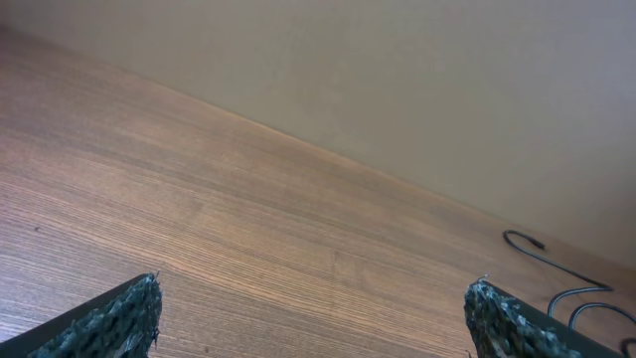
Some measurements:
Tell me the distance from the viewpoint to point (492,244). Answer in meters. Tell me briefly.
Point (492,244) has a depth from the camera of 0.573 m.
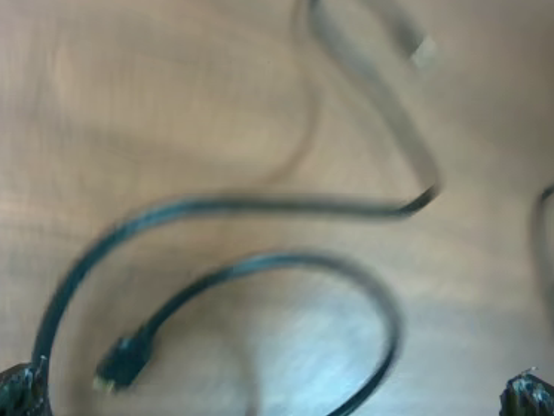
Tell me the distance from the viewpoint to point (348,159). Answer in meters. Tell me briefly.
Point (348,159) has a depth from the camera of 0.305 m.
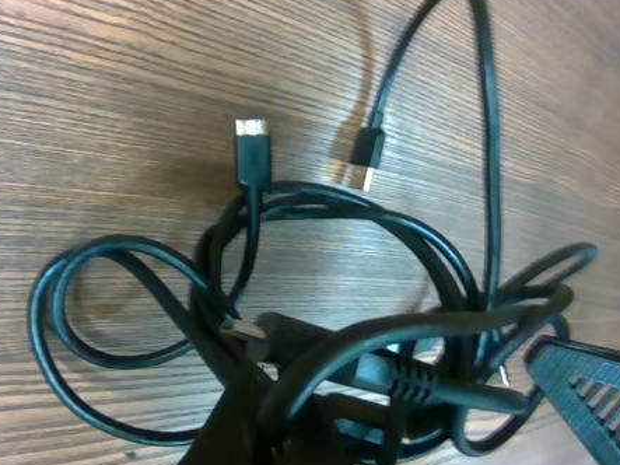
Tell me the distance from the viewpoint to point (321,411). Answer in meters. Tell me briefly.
Point (321,411) has a depth from the camera of 0.076 m.
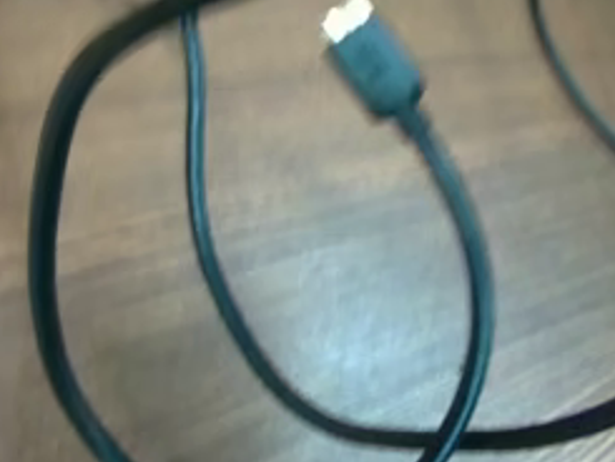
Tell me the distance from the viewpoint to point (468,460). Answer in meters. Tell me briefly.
Point (468,460) has a depth from the camera of 0.333 m.
